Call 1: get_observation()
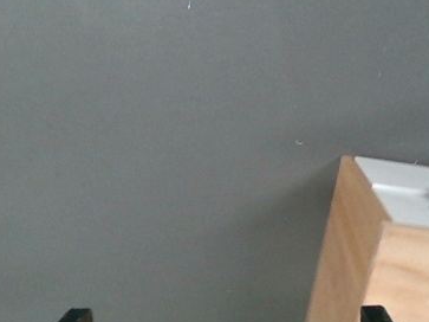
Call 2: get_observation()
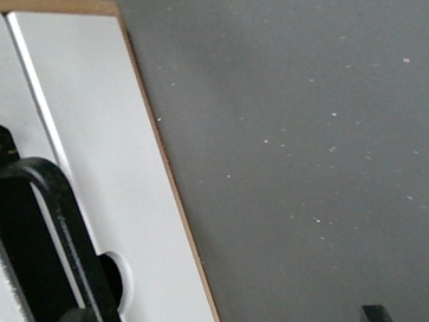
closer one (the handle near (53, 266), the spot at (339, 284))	the handle near (53, 266)
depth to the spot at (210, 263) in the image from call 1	0.616 m
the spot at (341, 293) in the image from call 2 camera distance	0.358 m
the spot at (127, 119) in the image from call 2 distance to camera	0.328 m
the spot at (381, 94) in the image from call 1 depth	0.532 m
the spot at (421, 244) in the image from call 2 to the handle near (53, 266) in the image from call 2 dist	0.250 m
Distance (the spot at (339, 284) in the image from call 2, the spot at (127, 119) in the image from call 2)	0.207 m
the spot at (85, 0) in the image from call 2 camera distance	0.321 m
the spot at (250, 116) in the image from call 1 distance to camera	0.554 m
